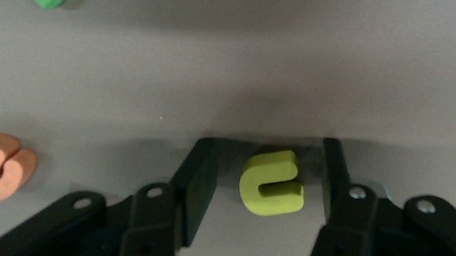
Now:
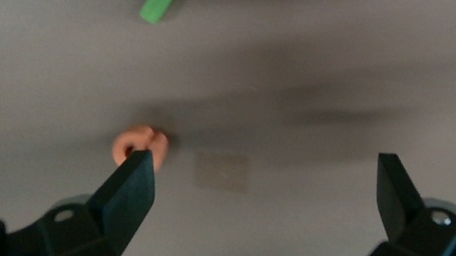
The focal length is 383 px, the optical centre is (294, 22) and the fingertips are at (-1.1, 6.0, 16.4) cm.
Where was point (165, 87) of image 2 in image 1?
[48, 91]
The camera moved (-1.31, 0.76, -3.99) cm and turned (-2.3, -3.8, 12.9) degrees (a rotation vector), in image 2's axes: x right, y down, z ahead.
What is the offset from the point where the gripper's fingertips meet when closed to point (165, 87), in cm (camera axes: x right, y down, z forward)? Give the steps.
Same point in image 1: (48, 91)
Lens distortion: small
Without the rotation = (48, 91) rotated by (2.3, 3.8, -12.9) degrees = (103, 121)
Disparity in x = 103 - 165 = -62 px
Pixels from centre = 103 - 294 = -191 px
Depth = (focal length * move right - pixels from centre * move ahead) / disparity = (383 * (-1.31) - (-191) * (-3.99)) / (-62) = (-501.73 - 762.09) / (-62) = -1263.82 / (-62) = 20.4 cm
Right of the camera = (x - centre x) * depth / focal length = (165 - 294) * 20.4 / 383 = -6.9 cm
Down from the camera = (y - centre y) * depth / focal length = (87 - 22) * 20.4 / 383 = 3.5 cm
From the fingertips = (right, down, depth) - fingertips = (-6.9, 3.5, 20.4) - (-1.1, 6.0, 16.4) = (-5.8, -2.5, 4.0) cm
Between the fingers? no
